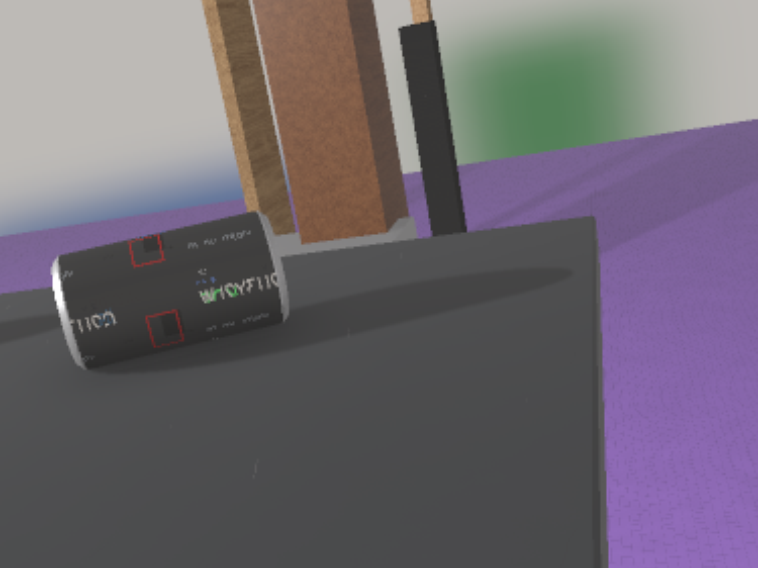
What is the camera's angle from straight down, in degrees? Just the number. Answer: 75
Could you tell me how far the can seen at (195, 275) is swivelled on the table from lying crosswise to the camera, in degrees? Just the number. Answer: 15
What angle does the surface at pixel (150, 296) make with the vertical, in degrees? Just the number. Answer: 11
